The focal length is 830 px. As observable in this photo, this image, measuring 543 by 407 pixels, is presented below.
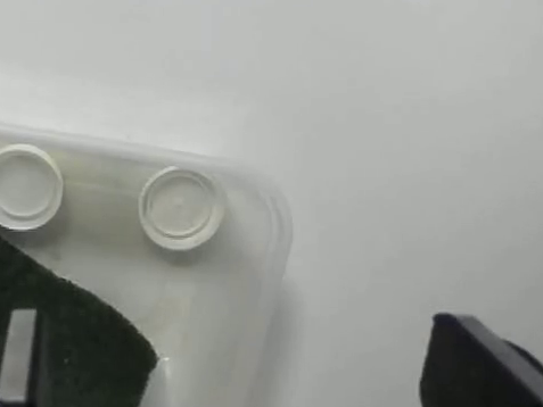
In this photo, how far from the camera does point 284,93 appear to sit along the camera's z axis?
1.009 feet

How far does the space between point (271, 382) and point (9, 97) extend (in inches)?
6.20

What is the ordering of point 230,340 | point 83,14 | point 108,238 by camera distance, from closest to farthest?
point 83,14 < point 108,238 < point 230,340

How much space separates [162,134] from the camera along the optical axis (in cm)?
30.4

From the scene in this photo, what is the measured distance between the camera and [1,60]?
0.284 metres

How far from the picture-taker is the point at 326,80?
309 millimetres

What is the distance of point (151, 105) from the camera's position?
0.300 metres

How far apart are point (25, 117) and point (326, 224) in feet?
0.393

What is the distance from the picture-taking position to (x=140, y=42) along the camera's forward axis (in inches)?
11.48

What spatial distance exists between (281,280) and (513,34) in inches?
4.66

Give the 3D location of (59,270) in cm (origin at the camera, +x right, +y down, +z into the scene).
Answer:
(-8.0, 2.5, 31.1)

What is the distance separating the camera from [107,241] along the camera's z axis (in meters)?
0.311

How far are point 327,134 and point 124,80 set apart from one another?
76 millimetres

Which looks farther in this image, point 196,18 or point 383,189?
point 383,189

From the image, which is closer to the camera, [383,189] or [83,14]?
[83,14]

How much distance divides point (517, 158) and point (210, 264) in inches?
4.65

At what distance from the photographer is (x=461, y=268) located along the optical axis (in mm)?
345

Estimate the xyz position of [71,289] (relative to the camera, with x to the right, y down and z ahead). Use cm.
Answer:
(-7.3, 3.1, 29.9)

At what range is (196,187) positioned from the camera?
0.306m

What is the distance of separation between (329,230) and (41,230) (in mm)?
109

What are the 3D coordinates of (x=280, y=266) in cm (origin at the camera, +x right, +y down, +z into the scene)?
(0.3, 2.5, 33.0)

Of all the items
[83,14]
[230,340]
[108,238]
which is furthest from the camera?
[230,340]

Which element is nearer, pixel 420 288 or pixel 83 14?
pixel 83 14
